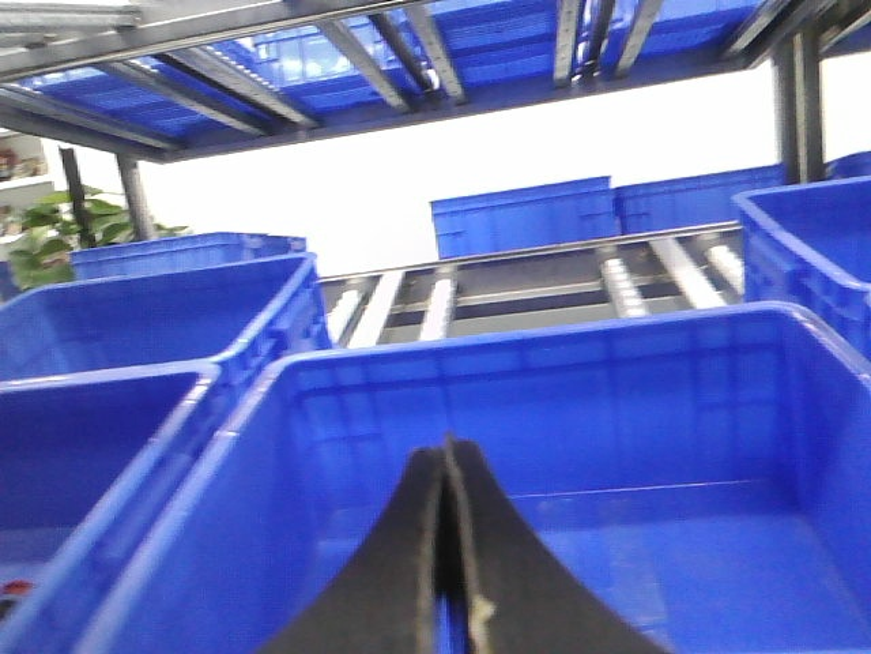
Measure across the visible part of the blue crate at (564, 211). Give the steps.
True size ≈ 39.6 cm
Opposite edges: (436, 230), (612, 205)
Apparent size = √((612 - 436)² + (230 - 205)²) = 178 px
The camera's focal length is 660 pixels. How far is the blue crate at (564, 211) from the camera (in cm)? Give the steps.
Distance = focal length · true size / apparent size = 660 · 39.6 / 178 = 146.8 cm
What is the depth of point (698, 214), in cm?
169.8
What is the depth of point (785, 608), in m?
0.450
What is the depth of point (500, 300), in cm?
118.7
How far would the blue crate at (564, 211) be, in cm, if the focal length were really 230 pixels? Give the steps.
Distance = focal length · true size / apparent size = 230 · 39.6 / 178 = 51.2 cm
